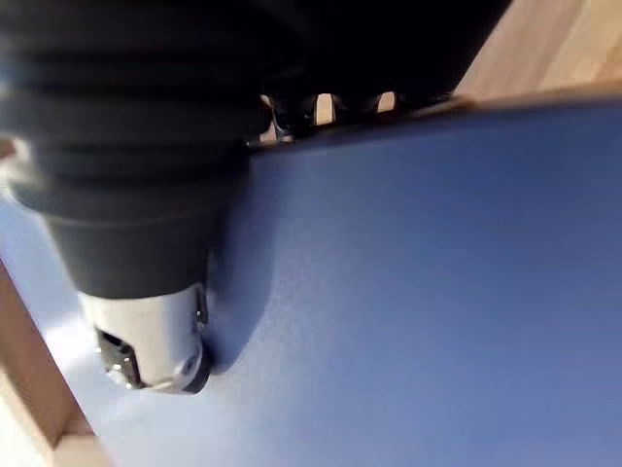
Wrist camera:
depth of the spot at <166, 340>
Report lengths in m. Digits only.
0.084
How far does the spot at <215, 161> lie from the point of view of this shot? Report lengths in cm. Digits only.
6.8
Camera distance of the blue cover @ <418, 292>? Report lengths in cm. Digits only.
7.6
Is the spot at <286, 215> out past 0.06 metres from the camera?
Yes
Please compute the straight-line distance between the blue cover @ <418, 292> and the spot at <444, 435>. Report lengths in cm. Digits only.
5.1
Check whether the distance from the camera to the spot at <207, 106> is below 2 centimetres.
No
